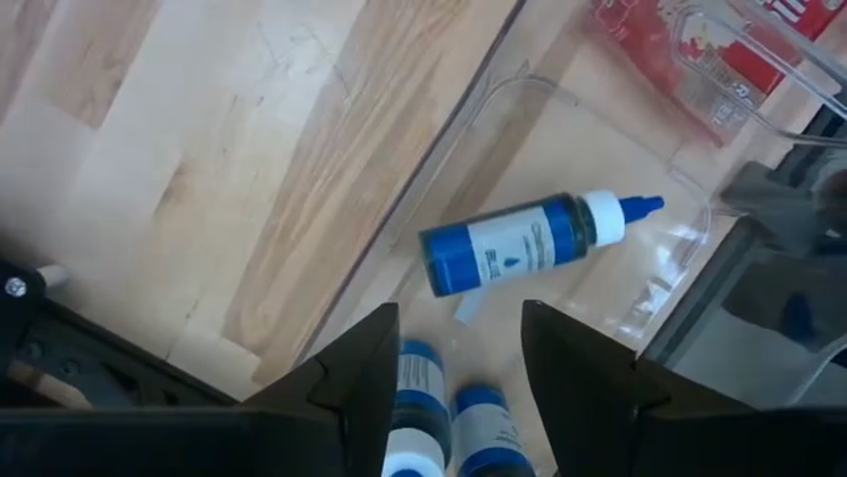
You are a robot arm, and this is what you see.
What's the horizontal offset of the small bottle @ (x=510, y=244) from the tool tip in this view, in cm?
For the small bottle @ (x=510, y=244): 2.8 cm right.
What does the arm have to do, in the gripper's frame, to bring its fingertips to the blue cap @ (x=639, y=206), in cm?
Head 9.3 cm right, 0.1 cm up and 10.5 cm forward.
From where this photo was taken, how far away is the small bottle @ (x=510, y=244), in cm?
Around 19.7 cm.
